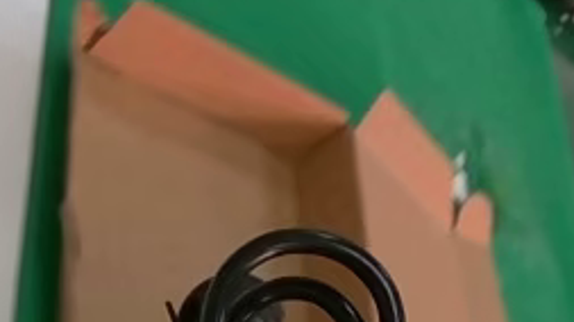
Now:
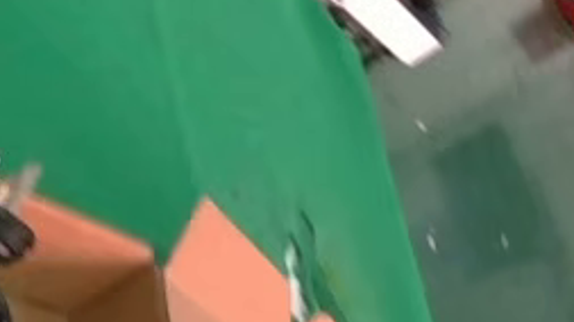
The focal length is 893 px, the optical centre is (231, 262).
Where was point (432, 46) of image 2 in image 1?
out of view
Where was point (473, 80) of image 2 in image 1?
out of view
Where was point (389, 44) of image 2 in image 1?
out of view
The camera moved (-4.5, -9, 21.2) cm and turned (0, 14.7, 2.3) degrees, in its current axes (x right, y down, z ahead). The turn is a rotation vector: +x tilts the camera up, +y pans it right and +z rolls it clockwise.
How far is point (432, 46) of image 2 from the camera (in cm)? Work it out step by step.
Match in image 1: out of view, so can't triangulate
Depth: about 311.7 cm
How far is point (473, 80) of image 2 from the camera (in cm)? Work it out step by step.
Match in image 1: out of view, so can't triangulate
Depth: about 474.9 cm
